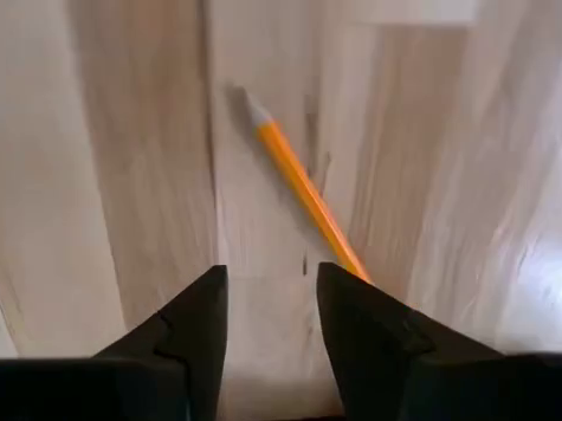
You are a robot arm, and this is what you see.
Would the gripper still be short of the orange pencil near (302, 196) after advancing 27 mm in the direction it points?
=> yes
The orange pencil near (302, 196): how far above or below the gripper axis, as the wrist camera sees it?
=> up by 10 mm
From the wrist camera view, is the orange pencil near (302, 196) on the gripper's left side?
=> no
